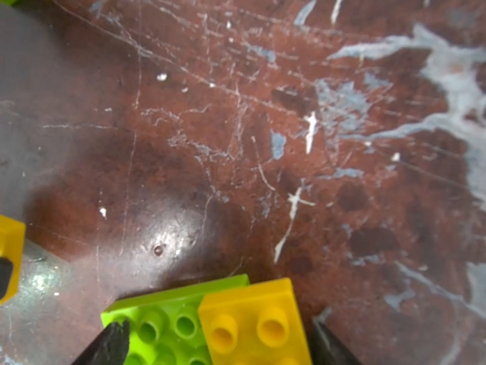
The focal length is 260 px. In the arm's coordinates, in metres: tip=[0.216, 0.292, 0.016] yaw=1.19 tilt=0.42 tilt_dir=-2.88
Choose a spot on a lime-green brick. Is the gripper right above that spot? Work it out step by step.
Lime-green brick: pixel (167, 352)
Spot straight below the gripper: (215, 332)
Error right in the image ≈ -0.018 m
Error up in the image ≈ -0.009 m
Image right, in the arm's axes = (cos(yaw), sin(yaw)) = (cos(1.19), sin(1.19)) = (0.372, 0.928)
Image up, in the arm's axes = (-sin(yaw), cos(yaw)) = (-0.928, 0.372)
Move = error right × image right + error up × image up = -0.018 × (0.372, 0.928) + (-0.009) × (-0.928, 0.372) = (0.002, -0.020) m
Target = tip + move = (0.216, 0.292) + (0.002, -0.020) = (0.218, 0.272) m
Distance to move = √(0.002² + (-0.020)²) = 0.02010 m
Lined up (within 0.02 m)? 0.02010 ≥ 0.02, so no
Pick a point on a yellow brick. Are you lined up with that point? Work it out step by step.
Yellow brick: pixel (250, 321)
Spot straight below the gripper: (215, 332)
Error right in the image ≈ 0.014 m
Error up in the image ≈ 0.012 m
Image right, in the arm's axes = (cos(yaw), sin(yaw)) = (cos(1.19), sin(1.19)) = (0.372, 0.928)
Image up, in the arm's axes = (-sin(yaw), cos(yaw)) = (-0.928, 0.372)
Move = error right × image right + error up × image up = 0.014 × (0.372, 0.928) + 0.012 × (-0.928, 0.372) = (-0.006, 0.017) m
Target = tip + move = (0.216, 0.292) + (-0.006, 0.017) = (0.210, 0.309) m
Distance to move = √((-0.006)² + 0.017²) = 0.018 m
Lined up (within 0.02 m)? 0.018 < 0.02, so yes
